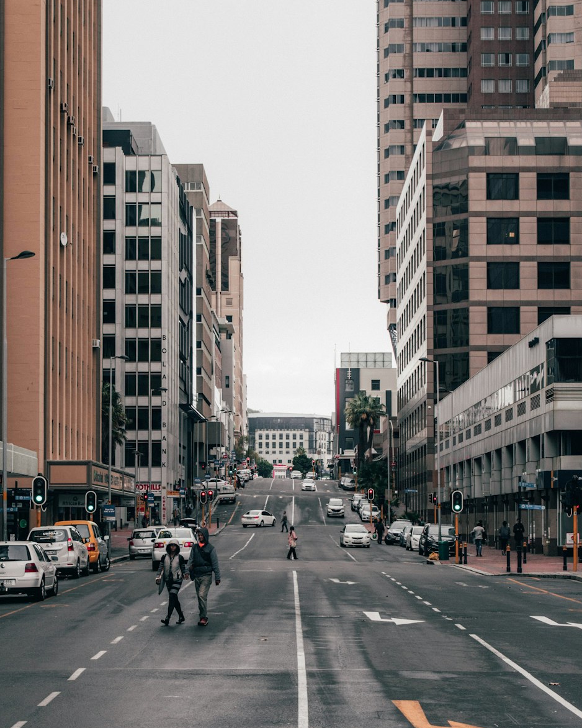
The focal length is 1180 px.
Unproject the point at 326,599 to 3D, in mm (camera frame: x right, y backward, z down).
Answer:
(906, -30504, 6075)

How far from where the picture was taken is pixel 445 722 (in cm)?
1303

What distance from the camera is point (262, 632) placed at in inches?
878

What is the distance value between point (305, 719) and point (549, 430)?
159ft

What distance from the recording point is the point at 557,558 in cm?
5861

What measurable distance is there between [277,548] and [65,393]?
50.4 ft

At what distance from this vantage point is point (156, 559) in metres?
44.1

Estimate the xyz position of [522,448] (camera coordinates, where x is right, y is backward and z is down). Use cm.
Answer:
(1353, -6887, 491)

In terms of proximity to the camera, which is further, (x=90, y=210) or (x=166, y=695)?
(x=90, y=210)

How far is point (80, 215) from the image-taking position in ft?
247

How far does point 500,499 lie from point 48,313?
3158 centimetres

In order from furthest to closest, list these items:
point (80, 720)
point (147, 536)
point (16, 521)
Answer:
point (147, 536), point (16, 521), point (80, 720)

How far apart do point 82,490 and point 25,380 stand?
22.9 feet

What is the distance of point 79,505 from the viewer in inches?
2610

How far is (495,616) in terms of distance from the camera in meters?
26.2

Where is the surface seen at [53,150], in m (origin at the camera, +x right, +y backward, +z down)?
(-13.25, -65.25, -11.87)

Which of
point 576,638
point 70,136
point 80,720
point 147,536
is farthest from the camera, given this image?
point 70,136

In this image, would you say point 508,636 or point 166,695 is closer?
point 166,695

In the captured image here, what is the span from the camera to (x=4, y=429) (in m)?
41.4

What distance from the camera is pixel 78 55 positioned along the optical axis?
7472 centimetres

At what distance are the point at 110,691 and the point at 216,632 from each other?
23.9ft

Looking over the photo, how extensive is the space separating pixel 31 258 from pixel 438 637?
145 ft

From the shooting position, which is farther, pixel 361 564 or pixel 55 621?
pixel 361 564
